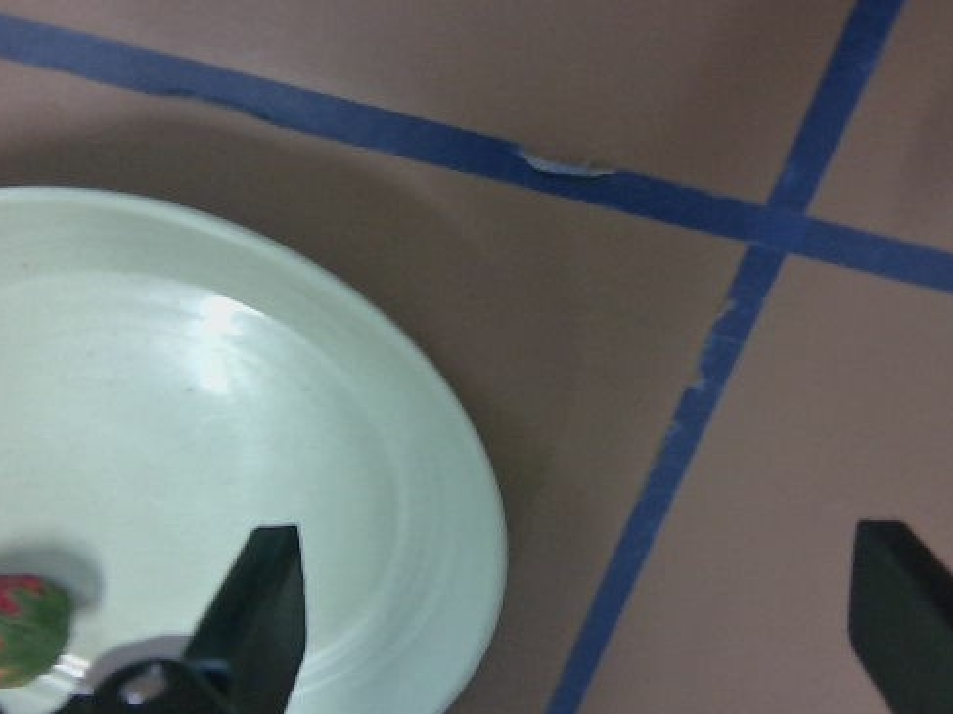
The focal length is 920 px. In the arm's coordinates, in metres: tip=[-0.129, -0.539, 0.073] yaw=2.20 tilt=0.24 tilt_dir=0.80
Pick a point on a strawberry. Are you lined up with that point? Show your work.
Strawberry: at (8, 626)
Going straight down, the gripper lands at: (547, 349)
Gap right in the image ≈ -0.145 m
Gap up in the image ≈ -0.072 m
Image right, in the arm's axes = (cos(yaw), sin(yaw)) = (cos(2.20), sin(2.20)) = (-0.589, 0.808)
Image up, in the arm's axes = (-sin(yaw), cos(yaw)) = (-0.808, -0.589)
Move = gap right × image right + gap up × image up = -0.145 × (-0.589, 0.808) + (-0.072) × (-0.808, -0.589) = (0.144, -0.075) m
Target = tip + move = (-0.129, -0.539) + (0.144, -0.075) = (0.015, -0.614) m
Length of the move = √(0.144² + (-0.075)²) = 0.162 m
Lined up (within 0.02 m)? 0.162 ≥ 0.02, so no
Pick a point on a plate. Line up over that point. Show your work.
Plate: at (116, 382)
Going straight down, the gripper lands at: (547, 349)
Gap right in the image ≈ -0.107 m
Gap up in the image ≈ -0.004 m
Image right, in the arm's axes = (cos(yaw), sin(yaw)) = (cos(2.20), sin(2.20)) = (-0.589, 0.808)
Image up, in the arm's axes = (-sin(yaw), cos(yaw)) = (-0.808, -0.589)
Move = gap right × image right + gap up × image up = -0.107 × (-0.589, 0.808) + (-0.004) × (-0.808, -0.589) = (0.066, -0.084) m
Target = tip + move = (-0.129, -0.539) + (0.066, -0.084) = (-0.063, -0.623) m
Length of the move = √(0.066² + (-0.084)²) = 0.107 m
Lined up to begin with (within 0.02 m)? 0.107 ≥ 0.02, so no
